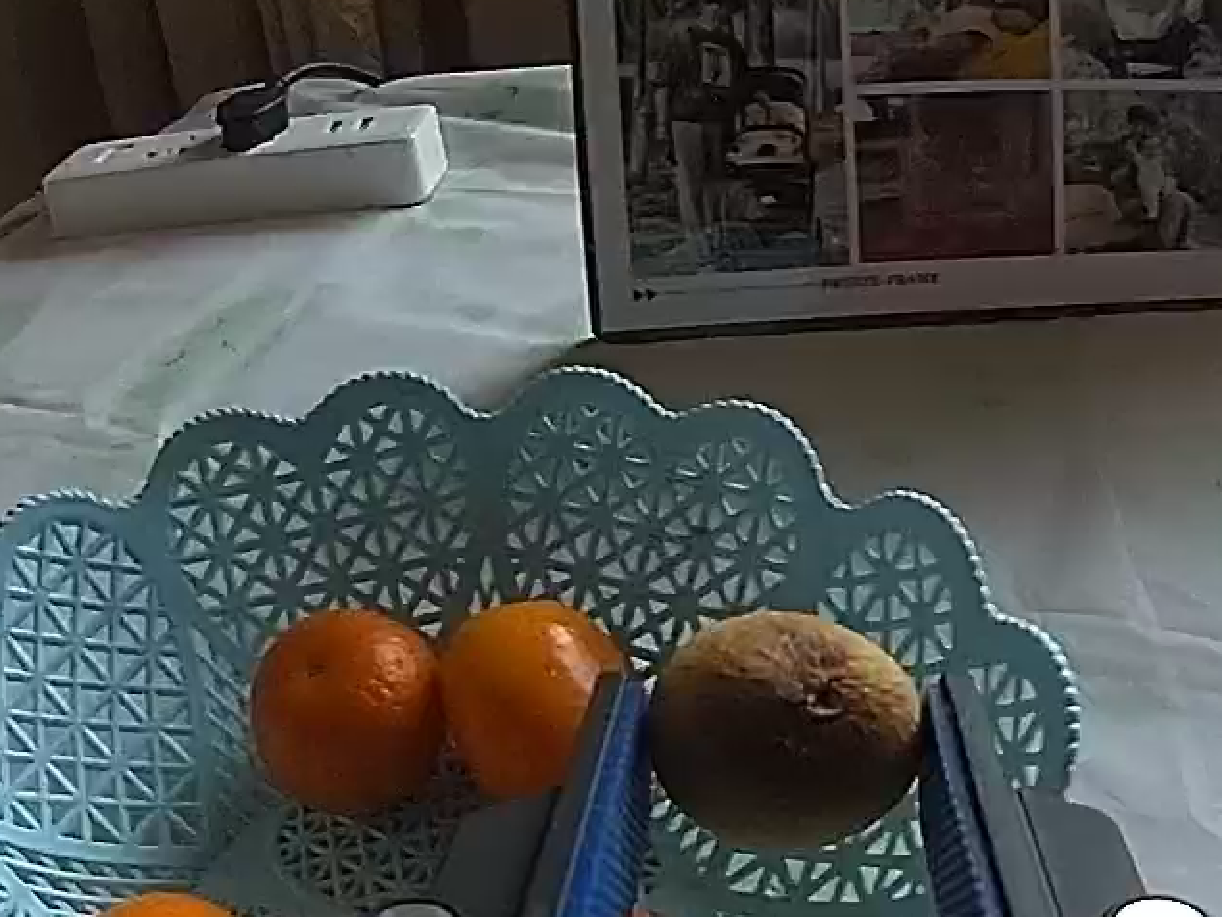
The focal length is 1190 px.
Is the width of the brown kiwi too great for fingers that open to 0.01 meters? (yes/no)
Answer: Yes.
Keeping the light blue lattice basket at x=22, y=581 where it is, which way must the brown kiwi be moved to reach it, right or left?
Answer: Left.
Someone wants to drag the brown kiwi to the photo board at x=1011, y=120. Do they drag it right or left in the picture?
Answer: Right.
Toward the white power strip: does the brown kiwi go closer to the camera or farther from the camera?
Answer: Farther.
